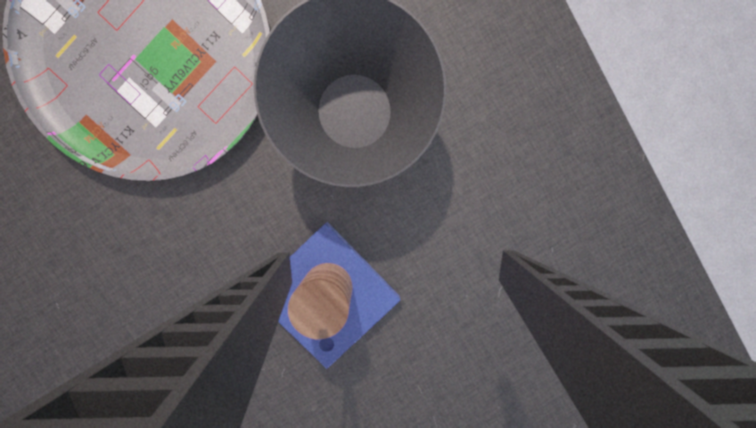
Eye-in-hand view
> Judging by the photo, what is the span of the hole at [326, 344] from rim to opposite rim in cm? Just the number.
1.0
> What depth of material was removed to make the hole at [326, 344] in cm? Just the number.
0.4
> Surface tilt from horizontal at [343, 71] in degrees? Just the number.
57
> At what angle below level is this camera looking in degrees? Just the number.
85
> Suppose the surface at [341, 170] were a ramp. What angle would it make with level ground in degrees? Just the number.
61
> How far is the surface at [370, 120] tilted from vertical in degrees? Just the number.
90
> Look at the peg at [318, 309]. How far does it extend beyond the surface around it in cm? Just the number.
3.8
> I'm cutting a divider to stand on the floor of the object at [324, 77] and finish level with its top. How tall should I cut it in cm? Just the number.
4.2
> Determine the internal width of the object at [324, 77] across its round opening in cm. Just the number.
9.2
